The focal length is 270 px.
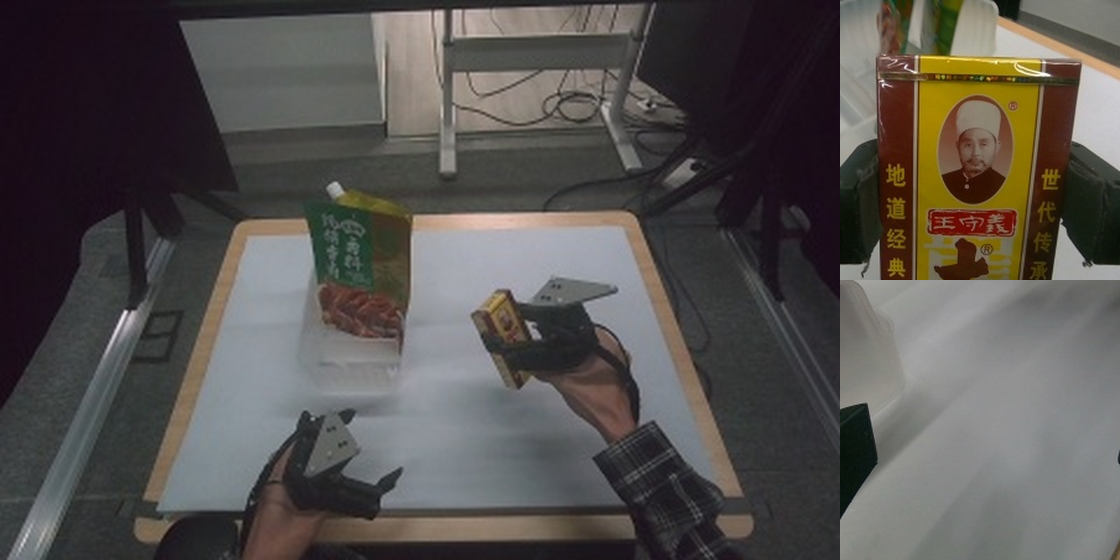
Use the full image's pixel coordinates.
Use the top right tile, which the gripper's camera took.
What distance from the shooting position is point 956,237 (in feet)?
0.279

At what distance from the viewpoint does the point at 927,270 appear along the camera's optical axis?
8.6 centimetres

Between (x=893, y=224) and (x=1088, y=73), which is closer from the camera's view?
(x=893, y=224)

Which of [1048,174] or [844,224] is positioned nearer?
[844,224]

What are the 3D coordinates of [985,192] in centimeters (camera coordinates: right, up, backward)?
(0.1, -1.6, -8.3)

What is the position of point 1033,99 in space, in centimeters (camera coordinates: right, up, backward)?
(1.5, 1.1, -7.9)

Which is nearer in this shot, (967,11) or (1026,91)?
(1026,91)

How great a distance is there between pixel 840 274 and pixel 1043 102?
195 millimetres

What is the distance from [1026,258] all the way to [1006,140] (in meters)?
0.040

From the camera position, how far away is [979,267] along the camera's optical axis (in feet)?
0.288

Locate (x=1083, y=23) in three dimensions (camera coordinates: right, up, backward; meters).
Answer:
(0.605, 0.695, -1.689)

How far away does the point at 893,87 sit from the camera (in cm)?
7.3

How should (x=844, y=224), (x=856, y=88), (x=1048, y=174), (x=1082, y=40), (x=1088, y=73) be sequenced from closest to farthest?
(x=844, y=224) → (x=1048, y=174) → (x=856, y=88) → (x=1088, y=73) → (x=1082, y=40)

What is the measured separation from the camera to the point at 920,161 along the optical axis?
0.258 feet

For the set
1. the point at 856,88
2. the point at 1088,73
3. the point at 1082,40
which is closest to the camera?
the point at 856,88

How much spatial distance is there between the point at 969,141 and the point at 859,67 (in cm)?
31.4

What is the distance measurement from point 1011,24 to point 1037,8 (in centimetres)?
150.4

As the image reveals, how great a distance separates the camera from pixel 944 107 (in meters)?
0.076

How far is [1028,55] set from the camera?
405 mm

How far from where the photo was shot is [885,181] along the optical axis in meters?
0.078

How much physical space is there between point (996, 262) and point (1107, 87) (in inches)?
13.07

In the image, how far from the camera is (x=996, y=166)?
0.082m
